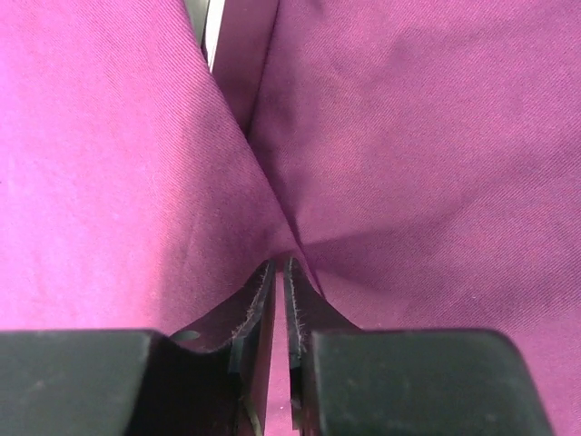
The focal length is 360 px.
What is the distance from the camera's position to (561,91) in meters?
0.100

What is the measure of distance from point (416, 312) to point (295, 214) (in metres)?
0.060

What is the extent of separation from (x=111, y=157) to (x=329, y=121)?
0.077m

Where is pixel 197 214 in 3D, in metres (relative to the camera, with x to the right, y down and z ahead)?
(-0.032, -0.002, 0.123)

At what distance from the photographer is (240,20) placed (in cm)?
10.0

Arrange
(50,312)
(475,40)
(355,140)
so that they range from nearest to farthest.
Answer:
(475,40) < (355,140) < (50,312)

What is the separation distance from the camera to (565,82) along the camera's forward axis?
3.91 inches

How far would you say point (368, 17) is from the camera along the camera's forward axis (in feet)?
0.368

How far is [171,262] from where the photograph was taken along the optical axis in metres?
0.132

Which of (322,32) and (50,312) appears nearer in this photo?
(322,32)

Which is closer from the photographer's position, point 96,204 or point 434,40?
point 434,40

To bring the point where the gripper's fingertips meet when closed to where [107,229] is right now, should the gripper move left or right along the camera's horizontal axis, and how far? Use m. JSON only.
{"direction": "left", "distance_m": 0.066}

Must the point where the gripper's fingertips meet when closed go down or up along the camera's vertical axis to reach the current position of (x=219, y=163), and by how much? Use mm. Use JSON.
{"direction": "up", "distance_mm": 38}

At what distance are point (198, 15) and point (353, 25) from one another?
49 millimetres

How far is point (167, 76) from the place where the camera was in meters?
0.103

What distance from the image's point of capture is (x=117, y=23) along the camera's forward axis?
101 millimetres

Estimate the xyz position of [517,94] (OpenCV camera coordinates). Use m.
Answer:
(0.066, -0.037, 0.104)

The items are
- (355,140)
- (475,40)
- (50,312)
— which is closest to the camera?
(475,40)

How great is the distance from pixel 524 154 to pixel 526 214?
1.9 cm

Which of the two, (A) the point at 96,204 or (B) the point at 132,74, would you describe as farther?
(A) the point at 96,204

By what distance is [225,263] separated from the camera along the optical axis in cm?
13.3

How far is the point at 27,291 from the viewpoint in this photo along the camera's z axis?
0.165 m

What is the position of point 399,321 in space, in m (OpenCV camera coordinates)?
(0.043, 0.040, 0.143)

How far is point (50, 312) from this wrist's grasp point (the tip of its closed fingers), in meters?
0.110

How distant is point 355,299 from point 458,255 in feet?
0.144

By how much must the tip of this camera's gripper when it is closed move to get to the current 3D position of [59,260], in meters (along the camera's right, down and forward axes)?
(-0.095, -0.002, 0.004)

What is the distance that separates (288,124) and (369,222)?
0.156ft
